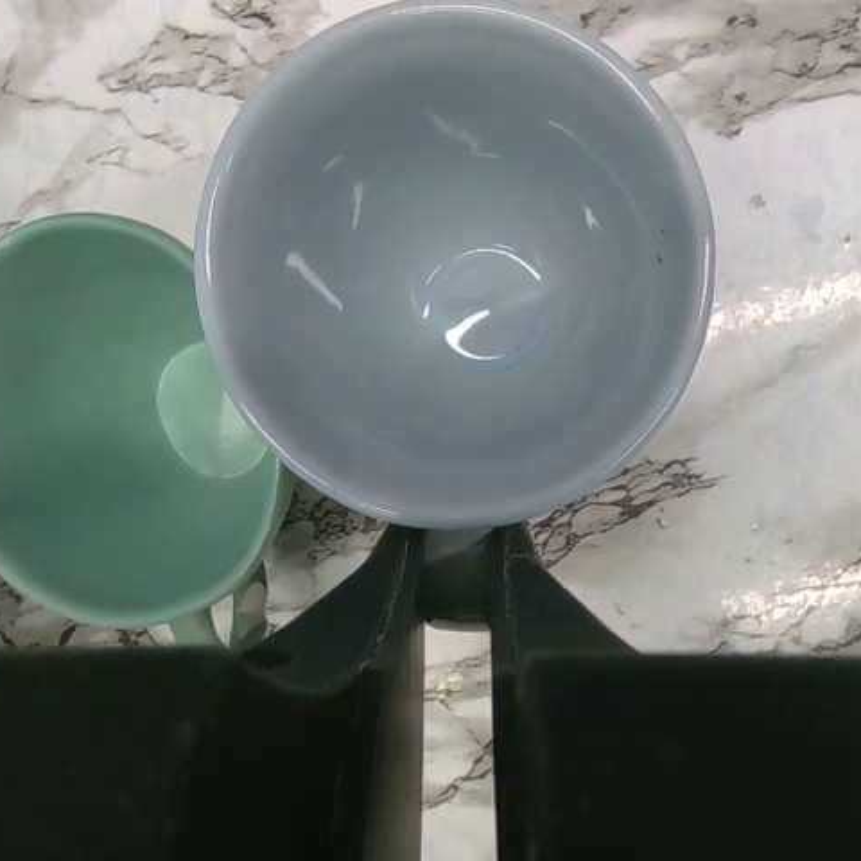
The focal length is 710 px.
(1) Which horizontal direction, as seen in the wrist camera image, should the teal mug near (103, 474) be moved so it's aligned with the gripper?
A. left
B. right
Solution: B. right
(2) which way would the handle near (194, 628) have to go, left or right, to be in the middle of the frame horizontally?
A. right
B. left
Solution: A. right
(3) If someone slid the handle near (194, 628) over to the teal mug near (103, 474), would it travel up or down in the frame?
A. up
B. down
Solution: A. up
